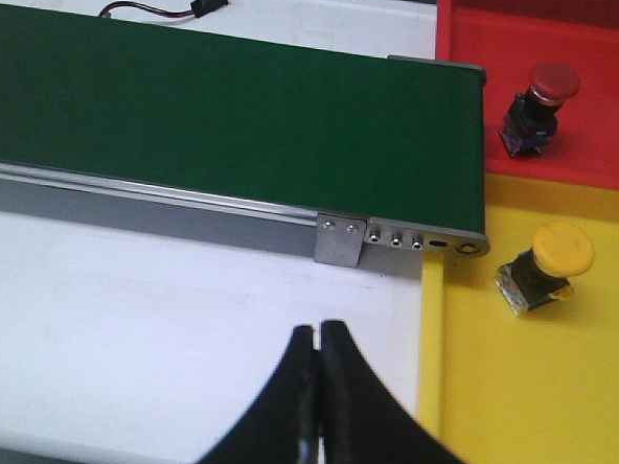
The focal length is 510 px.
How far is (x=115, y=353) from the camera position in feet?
1.181

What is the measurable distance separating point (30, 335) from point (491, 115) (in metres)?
0.419

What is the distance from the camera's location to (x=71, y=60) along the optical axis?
395 mm

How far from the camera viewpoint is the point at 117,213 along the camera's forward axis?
41.5cm

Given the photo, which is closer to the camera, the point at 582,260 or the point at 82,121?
the point at 582,260

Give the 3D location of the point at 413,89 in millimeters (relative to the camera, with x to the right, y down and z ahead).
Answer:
(80, -109, 393)

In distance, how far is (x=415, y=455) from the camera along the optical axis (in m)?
0.066

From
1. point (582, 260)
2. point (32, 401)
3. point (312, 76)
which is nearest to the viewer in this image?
point (582, 260)

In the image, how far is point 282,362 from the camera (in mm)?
94

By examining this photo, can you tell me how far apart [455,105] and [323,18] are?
0.215m

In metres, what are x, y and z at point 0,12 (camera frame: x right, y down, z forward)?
(-0.249, -0.177, 0.418)

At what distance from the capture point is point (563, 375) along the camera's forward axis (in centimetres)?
35.8

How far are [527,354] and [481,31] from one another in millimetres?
337

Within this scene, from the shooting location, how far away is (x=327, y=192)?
34.6cm

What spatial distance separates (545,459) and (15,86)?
1.464 ft

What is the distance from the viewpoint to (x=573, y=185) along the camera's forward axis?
15.82 inches

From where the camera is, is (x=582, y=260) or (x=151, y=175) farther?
(x=151, y=175)

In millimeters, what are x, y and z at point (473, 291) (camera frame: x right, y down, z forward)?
(123, 44, 389)

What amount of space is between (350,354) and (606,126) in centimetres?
47.3

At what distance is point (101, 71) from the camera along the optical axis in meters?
0.390

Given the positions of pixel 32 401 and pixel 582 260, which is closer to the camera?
pixel 582 260

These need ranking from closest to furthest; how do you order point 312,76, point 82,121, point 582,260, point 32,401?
point 582,260 < point 32,401 < point 82,121 < point 312,76

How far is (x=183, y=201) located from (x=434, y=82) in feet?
0.693
